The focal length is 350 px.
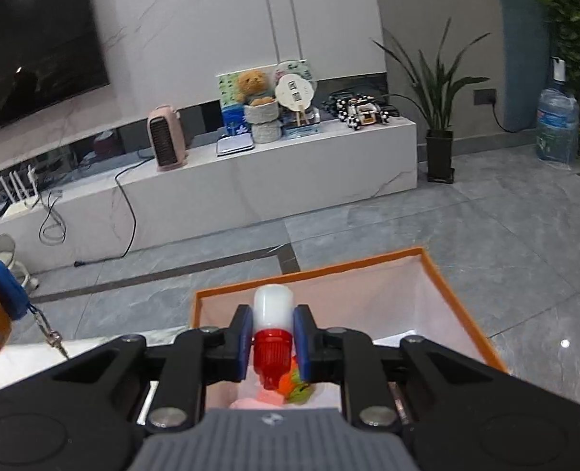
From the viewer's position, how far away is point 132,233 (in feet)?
4.58

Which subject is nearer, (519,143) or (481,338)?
(481,338)

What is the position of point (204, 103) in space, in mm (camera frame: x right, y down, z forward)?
(-368, -573, 1454)

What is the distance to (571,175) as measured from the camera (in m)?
1.44

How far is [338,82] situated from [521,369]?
53.42 inches

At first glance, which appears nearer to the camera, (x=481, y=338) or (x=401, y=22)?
(x=481, y=338)

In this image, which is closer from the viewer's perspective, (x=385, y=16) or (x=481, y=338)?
(x=481, y=338)

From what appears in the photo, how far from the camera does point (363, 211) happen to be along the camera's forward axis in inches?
56.74

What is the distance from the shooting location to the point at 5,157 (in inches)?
53.01

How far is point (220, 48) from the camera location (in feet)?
4.42

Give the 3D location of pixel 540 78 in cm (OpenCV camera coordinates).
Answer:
(153.8, -94.1, 163.8)

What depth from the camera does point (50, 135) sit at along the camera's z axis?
4.468 ft

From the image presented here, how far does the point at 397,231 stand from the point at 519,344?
2.084 ft

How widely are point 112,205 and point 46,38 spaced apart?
2.612ft

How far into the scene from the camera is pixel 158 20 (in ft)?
4.04

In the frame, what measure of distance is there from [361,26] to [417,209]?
2.782 feet

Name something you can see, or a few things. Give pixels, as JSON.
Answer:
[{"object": "small colourful toy", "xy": [297, 385]}]

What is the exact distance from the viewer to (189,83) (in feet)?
4.59
